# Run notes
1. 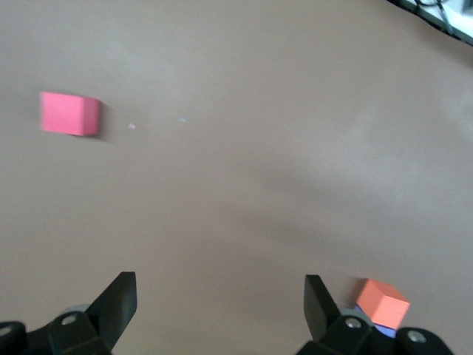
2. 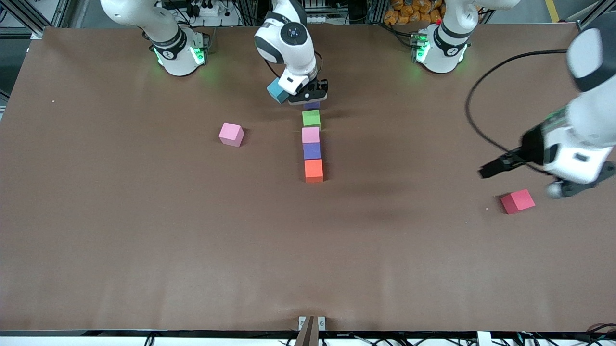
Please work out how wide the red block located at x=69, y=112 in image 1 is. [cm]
6.1

